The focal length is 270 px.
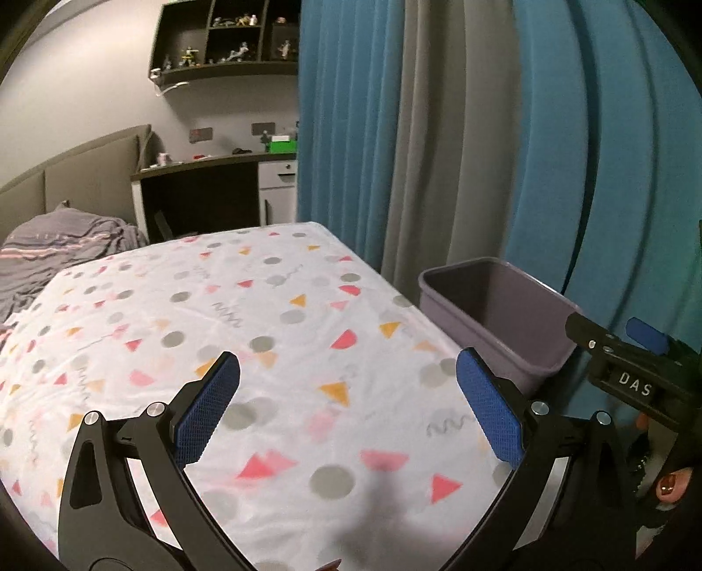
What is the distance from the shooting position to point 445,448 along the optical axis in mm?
181

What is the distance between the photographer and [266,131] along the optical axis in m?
1.663

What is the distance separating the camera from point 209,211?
1447 millimetres

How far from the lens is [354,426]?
0.204 meters

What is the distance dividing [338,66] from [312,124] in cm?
34.9

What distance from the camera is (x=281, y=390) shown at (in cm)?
23.2

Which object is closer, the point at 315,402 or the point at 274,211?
the point at 315,402

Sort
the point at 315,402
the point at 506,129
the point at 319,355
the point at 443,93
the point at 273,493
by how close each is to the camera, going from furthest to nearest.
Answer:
the point at 443,93 → the point at 506,129 → the point at 319,355 → the point at 315,402 → the point at 273,493

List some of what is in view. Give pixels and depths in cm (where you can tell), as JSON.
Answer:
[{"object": "dark desk", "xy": [202, 197], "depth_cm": 140.0}, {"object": "crumpled grey blanket", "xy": [57, 254]}, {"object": "patterned bedsheet", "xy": [272, 307], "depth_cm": 35.2}]

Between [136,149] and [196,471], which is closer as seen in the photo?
[196,471]

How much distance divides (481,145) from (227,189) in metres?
1.413

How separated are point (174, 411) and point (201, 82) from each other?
2074 millimetres

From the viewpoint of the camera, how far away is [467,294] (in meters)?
0.446

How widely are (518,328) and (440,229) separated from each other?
26.5cm

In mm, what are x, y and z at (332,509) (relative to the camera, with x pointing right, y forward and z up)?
(-11, 136, -161)

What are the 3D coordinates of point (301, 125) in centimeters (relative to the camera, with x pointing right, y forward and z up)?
(-23.4, 116.4, 76.5)

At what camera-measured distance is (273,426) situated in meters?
0.197

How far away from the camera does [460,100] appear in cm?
40.8
